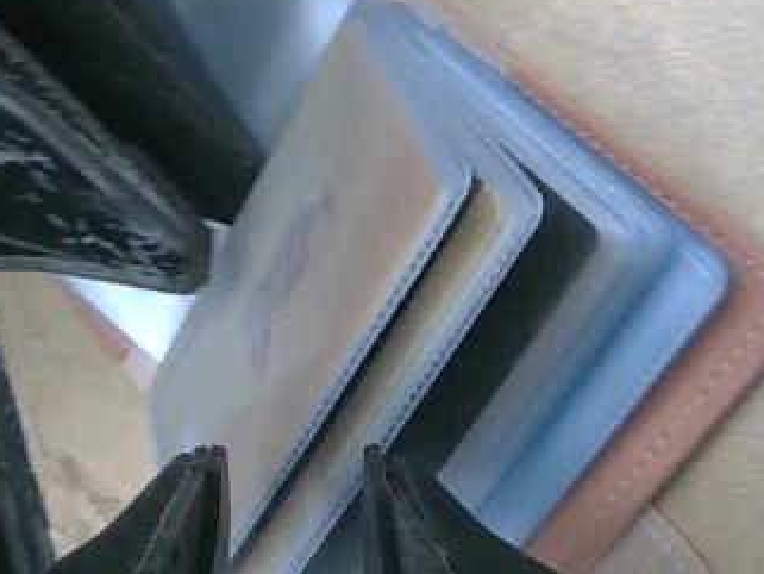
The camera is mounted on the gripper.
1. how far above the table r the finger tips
About 4.2cm.
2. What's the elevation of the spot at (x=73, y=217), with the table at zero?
About 4.3cm.
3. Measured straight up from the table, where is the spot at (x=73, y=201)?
About 4.4cm.
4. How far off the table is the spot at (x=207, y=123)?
About 1.7cm.
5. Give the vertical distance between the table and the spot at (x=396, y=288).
About 3.7cm.
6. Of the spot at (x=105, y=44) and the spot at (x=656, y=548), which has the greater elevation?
The spot at (x=105, y=44).
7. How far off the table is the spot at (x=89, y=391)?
About 0.0cm.
